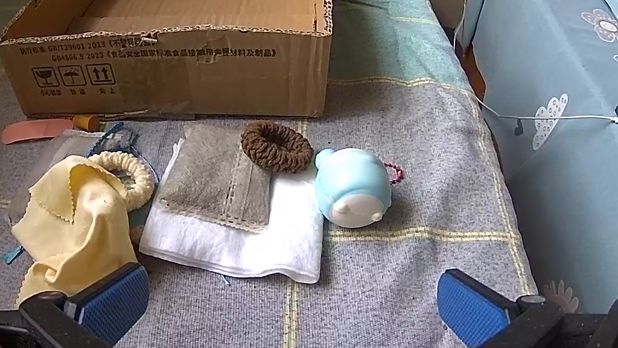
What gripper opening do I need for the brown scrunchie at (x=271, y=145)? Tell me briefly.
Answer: For the brown scrunchie at (x=271, y=145), the width is 4.7 cm.
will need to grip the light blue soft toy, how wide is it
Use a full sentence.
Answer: The true width of the light blue soft toy is 4.5 cm.
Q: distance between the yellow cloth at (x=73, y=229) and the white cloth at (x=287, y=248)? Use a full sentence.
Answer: Taking depth into account, the yellow cloth at (x=73, y=229) and the white cloth at (x=287, y=248) are 13.0 cm apart.
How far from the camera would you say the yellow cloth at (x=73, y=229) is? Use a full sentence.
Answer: The camera sees the yellow cloth at (x=73, y=229) at a depth of 24.6 cm.
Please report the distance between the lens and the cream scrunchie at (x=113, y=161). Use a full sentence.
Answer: The distance from the camera to the cream scrunchie at (x=113, y=161) is 26.2 cm.
